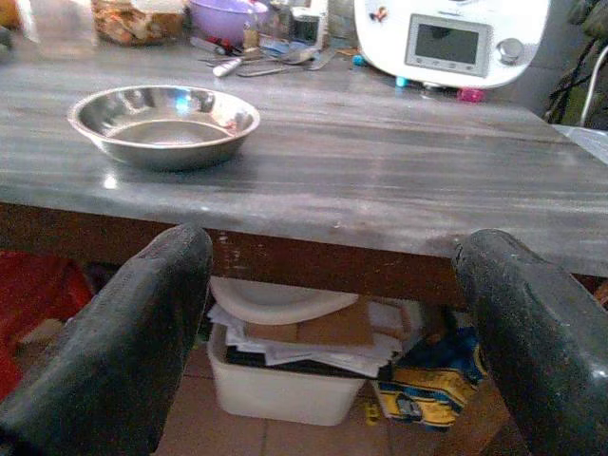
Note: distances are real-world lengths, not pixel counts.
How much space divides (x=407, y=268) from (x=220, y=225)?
0.436 ft

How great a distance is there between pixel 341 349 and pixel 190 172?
1.728ft

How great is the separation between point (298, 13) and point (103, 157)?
1.765 feet

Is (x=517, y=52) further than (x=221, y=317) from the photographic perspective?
No

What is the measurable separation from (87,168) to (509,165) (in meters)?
0.369

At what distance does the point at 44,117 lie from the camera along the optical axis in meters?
0.333

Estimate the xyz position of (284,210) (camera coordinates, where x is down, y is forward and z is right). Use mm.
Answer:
(-8, 262, -15)

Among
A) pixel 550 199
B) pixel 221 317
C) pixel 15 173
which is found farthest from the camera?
pixel 221 317

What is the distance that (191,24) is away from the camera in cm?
65.4

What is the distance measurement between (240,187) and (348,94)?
296 millimetres

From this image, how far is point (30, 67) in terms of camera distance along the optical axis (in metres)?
0.452

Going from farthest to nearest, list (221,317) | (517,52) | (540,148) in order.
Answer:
(221,317), (517,52), (540,148)

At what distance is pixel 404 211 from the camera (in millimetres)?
276

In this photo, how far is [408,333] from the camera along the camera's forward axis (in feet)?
2.571

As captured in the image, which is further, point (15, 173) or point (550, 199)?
point (550, 199)

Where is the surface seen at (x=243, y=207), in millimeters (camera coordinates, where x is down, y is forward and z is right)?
(-10, 260, -43)

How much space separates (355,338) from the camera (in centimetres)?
73.5

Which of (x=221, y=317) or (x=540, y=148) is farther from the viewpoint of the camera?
(x=221, y=317)

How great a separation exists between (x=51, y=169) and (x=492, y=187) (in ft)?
1.123

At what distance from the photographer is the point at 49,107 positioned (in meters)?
0.352

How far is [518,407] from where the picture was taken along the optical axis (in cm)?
7.2

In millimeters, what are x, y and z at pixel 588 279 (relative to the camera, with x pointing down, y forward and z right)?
(40, 269, 197)

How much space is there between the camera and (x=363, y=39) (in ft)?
1.884
